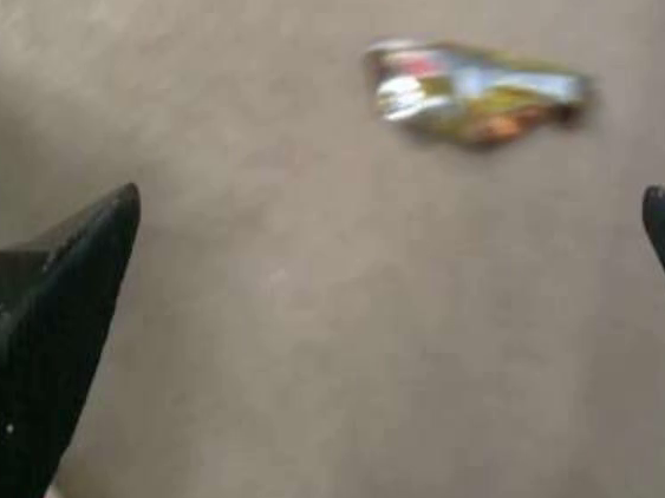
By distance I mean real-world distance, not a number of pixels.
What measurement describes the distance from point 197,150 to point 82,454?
0.607 feet

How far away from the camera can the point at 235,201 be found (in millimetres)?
456

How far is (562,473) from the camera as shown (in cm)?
43.7

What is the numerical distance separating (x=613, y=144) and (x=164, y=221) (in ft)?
1.302

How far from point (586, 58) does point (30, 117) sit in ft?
1.619

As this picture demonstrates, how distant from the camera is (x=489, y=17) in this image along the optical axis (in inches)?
21.32

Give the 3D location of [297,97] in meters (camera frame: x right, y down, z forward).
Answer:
(-0.029, -0.097, 0.489)

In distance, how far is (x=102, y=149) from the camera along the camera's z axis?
1.486 feet

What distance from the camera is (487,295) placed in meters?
0.465

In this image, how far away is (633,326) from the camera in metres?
0.477

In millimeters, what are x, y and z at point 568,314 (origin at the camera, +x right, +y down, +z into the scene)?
(192, 39, 471)

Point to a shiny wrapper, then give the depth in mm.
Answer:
(478, 92), 515 mm

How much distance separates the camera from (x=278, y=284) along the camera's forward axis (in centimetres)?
44.2

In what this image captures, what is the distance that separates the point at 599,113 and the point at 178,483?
1.410ft

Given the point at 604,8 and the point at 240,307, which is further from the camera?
the point at 604,8

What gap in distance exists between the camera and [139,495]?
15.40 inches
